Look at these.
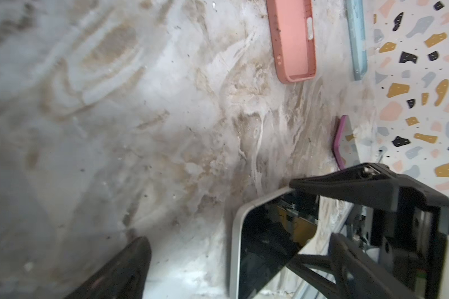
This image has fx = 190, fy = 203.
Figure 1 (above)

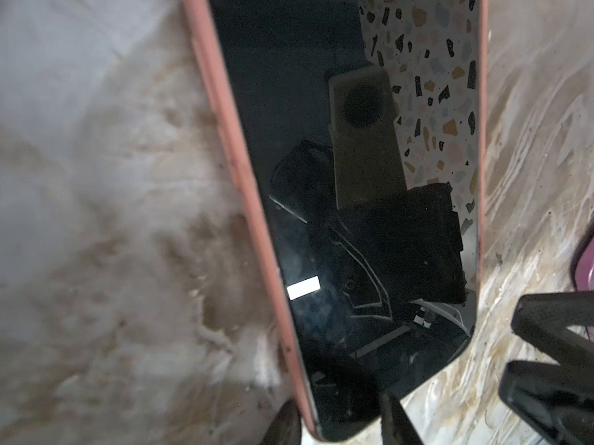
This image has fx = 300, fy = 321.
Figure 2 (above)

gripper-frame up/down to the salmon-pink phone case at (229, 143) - 7.8 centimetres up
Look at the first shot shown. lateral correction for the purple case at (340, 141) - 15.9 centimetres to the right
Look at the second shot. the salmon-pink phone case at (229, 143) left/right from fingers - 2.2 centimetres to the left
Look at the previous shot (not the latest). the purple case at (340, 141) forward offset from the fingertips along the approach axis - 19.3 centimetres
